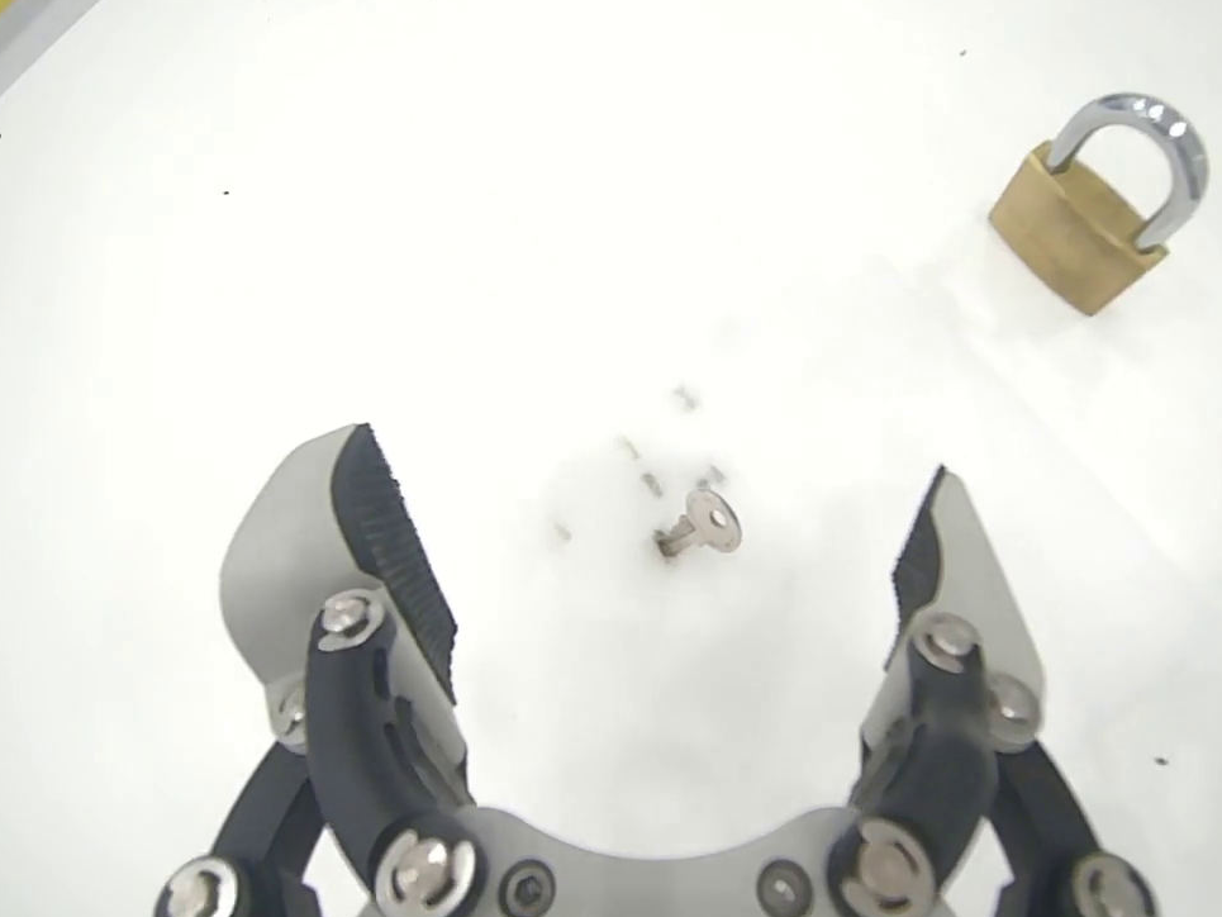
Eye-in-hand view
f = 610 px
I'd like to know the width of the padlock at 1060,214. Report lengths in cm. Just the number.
5.7
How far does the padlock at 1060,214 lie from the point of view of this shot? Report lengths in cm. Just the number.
16.2
